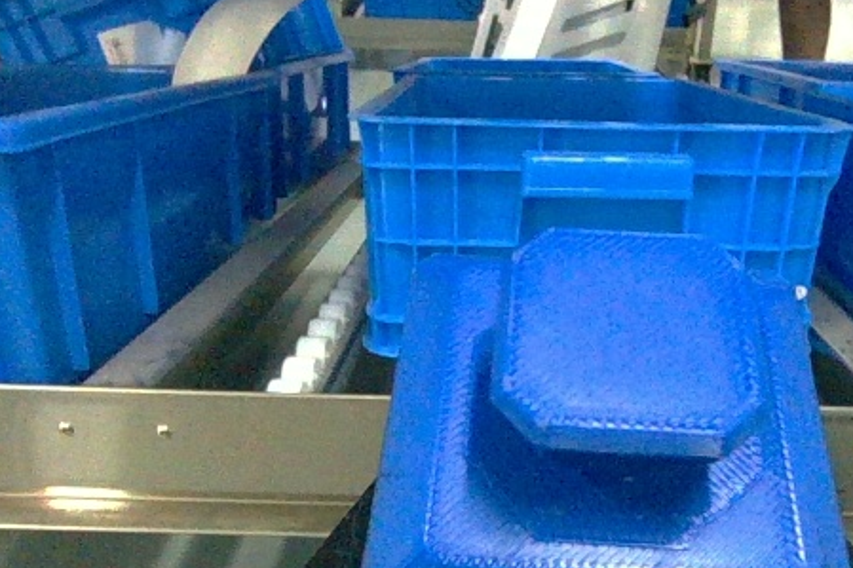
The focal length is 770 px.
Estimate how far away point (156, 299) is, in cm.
57.5
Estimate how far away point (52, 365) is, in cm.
46.7
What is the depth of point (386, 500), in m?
0.067
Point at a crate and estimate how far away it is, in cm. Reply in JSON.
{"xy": [489, 162], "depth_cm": 47.6}
